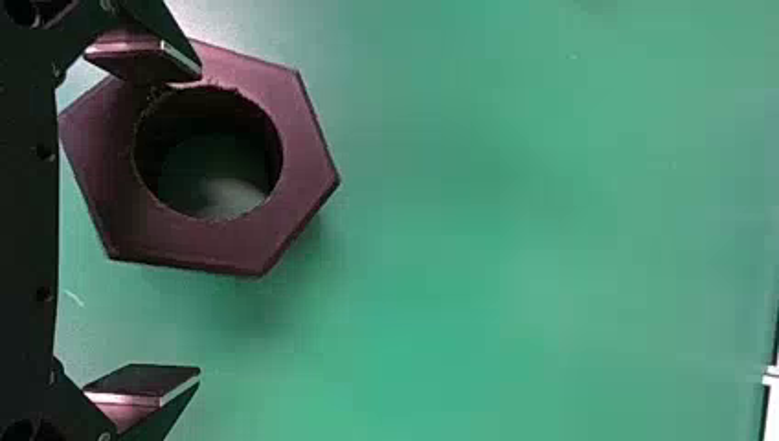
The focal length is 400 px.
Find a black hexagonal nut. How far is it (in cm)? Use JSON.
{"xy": [250, 96], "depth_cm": 15.2}
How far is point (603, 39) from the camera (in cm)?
31.8
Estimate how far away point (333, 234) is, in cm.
21.5
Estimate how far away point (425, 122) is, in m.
0.25
